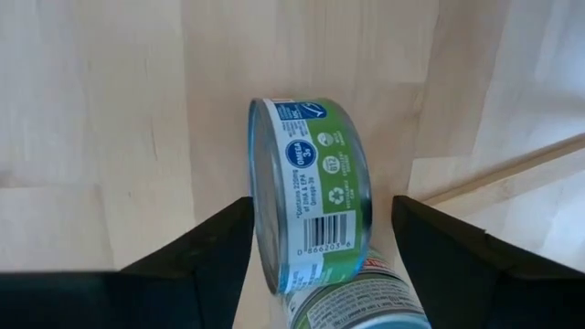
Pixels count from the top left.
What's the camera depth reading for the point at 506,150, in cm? It's roughly 20.3 centimeters from the lens.
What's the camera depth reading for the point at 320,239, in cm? It's roughly 9.3 centimeters from the lens.
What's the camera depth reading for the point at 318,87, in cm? It's roughly 16.1 centimeters from the lens.
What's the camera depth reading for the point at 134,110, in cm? It's roughly 14.6 centimeters from the lens.
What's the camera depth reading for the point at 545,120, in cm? It's roughly 20.1 centimeters from the lens.
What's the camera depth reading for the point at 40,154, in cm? It's roughly 14.3 centimeters from the lens.
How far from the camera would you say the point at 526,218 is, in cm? Close to 23.0 centimeters.
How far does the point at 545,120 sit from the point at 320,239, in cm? ~20.4 centimeters
